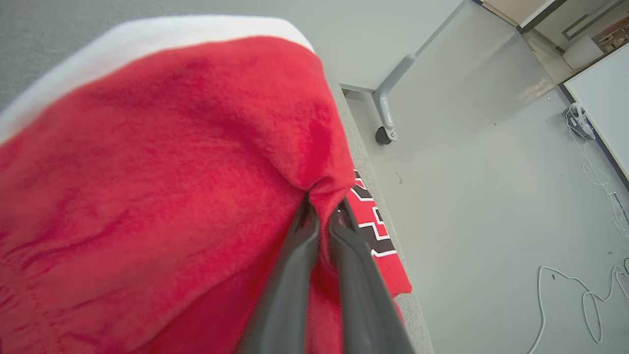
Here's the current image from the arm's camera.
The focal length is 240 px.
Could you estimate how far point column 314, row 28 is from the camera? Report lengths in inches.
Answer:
24.2
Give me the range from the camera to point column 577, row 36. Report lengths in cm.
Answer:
292.2
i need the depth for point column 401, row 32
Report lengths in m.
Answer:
0.696
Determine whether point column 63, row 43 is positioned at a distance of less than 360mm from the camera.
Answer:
yep
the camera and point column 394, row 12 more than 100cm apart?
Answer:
nope
